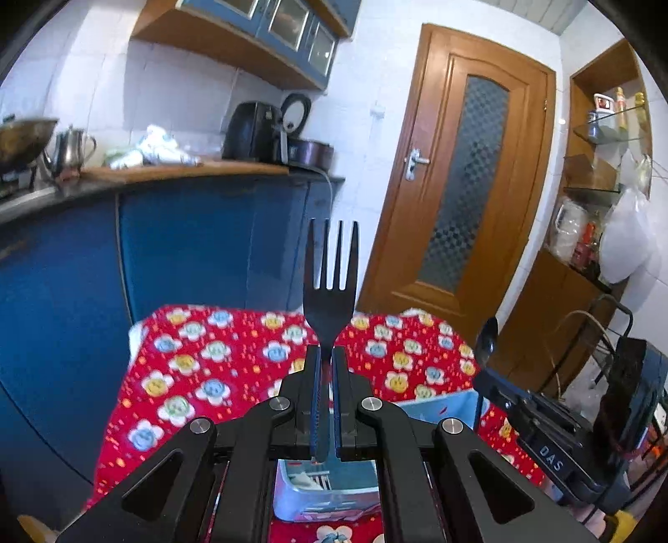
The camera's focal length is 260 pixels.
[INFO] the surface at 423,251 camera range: 54 inches
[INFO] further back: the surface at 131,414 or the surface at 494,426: the surface at 494,426
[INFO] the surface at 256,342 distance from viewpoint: 14 inches
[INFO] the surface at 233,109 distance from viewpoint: 41 inches
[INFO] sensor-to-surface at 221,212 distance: 26 inches
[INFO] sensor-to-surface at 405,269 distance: 57 inches
